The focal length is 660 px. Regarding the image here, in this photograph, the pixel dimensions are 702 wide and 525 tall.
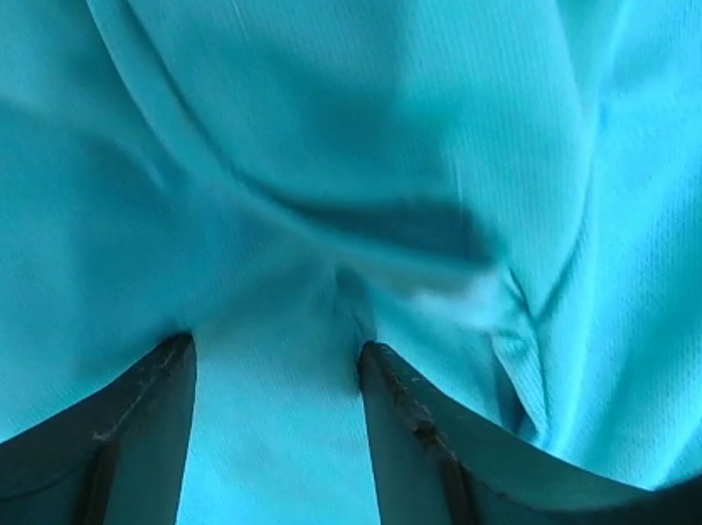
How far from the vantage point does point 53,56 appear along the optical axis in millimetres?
112

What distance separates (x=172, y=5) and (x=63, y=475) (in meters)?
0.079

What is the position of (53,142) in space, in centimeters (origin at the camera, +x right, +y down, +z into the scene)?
(-5.6, -2.3, 11.9)

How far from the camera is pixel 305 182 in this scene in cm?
12.8

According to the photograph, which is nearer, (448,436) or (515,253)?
(448,436)

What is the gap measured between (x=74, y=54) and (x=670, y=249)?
0.426ft

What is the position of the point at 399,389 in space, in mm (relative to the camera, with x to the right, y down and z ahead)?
(8, 21, 110)

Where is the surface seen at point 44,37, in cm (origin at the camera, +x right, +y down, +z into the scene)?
(-5.4, -3.9, 11.0)

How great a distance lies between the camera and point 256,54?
115mm

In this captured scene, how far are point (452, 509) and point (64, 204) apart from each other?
0.301 feet

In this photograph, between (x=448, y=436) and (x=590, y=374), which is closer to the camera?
(x=448, y=436)

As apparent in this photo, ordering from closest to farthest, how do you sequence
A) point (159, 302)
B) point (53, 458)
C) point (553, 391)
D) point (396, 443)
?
point (53, 458) → point (396, 443) → point (159, 302) → point (553, 391)

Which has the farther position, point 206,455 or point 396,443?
point 206,455

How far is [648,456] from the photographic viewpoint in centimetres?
16.4

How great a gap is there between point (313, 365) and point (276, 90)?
2.40 inches

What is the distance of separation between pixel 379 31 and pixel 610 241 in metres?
0.071

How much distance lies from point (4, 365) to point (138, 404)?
0.189ft

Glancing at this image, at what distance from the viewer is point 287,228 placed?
0.131m

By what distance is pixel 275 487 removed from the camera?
0.160 m

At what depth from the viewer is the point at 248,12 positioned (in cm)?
11.1

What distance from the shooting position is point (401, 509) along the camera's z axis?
0.104 meters

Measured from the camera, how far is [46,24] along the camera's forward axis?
10.9 cm

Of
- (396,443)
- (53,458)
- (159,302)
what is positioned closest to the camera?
(53,458)
